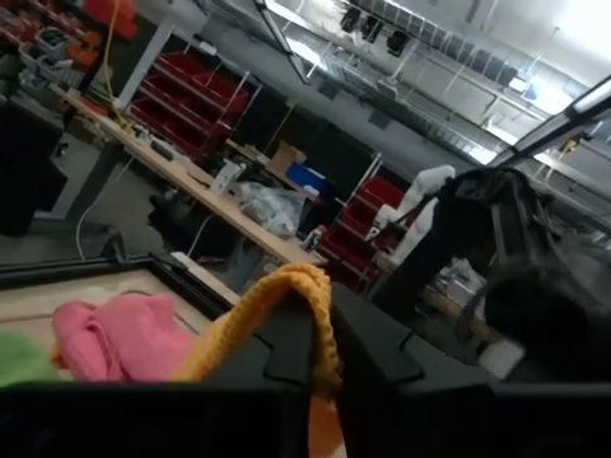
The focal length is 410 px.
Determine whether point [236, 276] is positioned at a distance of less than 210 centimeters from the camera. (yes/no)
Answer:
No
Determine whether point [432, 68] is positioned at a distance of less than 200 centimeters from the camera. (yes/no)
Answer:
No
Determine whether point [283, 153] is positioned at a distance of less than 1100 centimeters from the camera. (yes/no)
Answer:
Yes
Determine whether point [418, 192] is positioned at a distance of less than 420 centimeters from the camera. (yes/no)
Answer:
Yes
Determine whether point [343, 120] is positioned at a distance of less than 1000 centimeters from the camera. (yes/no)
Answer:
Yes
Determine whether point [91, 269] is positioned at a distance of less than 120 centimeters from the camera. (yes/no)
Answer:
Yes
